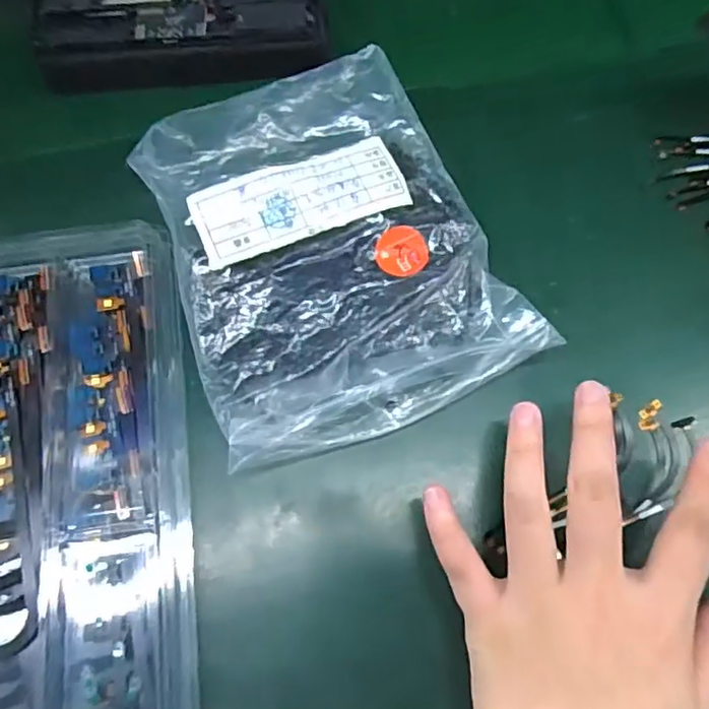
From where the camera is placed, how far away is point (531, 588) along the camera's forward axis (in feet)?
0.70

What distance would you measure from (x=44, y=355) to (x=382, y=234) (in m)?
0.16

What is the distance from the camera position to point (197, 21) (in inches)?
12.40

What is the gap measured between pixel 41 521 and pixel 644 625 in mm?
223

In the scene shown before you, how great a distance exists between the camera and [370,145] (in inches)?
11.51

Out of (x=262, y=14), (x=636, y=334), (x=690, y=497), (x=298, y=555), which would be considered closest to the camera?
(x=690, y=497)

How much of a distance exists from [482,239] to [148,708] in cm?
23.9

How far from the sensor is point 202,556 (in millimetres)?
249

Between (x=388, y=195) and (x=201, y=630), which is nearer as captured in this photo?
(x=201, y=630)

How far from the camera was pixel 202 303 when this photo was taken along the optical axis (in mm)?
268

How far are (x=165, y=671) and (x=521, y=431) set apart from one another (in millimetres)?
164

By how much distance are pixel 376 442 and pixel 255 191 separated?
0.12 m

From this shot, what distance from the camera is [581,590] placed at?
210mm

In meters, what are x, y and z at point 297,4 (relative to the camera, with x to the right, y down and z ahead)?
(-0.030, -0.181, 0.316)

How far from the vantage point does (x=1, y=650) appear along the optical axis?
9.03 inches

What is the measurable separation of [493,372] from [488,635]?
102mm

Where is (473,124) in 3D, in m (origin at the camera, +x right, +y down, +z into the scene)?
(0.060, -0.116, 0.307)

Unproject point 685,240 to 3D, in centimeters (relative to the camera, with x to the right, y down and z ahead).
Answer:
(15.9, -5.5, 29.3)

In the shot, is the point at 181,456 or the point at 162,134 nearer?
the point at 181,456

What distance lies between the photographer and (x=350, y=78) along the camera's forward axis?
0.30 meters

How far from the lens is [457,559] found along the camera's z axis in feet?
0.72

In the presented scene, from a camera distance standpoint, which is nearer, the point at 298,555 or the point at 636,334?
the point at 298,555

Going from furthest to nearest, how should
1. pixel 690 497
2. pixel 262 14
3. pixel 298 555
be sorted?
pixel 262 14 → pixel 298 555 → pixel 690 497
